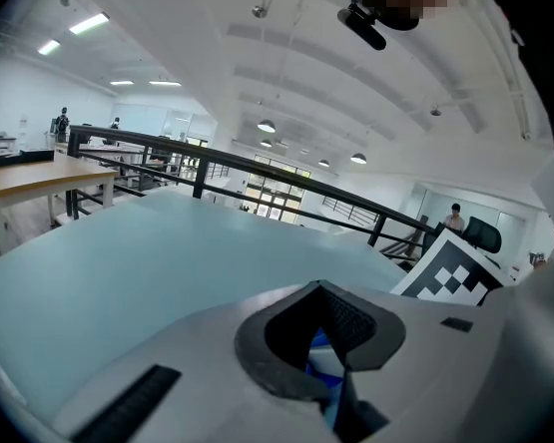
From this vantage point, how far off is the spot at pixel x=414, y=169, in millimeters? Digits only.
3484

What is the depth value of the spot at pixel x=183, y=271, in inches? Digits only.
10.3

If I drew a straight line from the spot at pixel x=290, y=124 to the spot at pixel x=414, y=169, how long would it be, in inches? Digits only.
192.7

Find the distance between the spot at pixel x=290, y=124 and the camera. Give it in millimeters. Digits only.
5388

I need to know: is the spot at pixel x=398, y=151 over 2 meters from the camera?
Yes.

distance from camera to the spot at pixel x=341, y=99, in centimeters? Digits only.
328.7

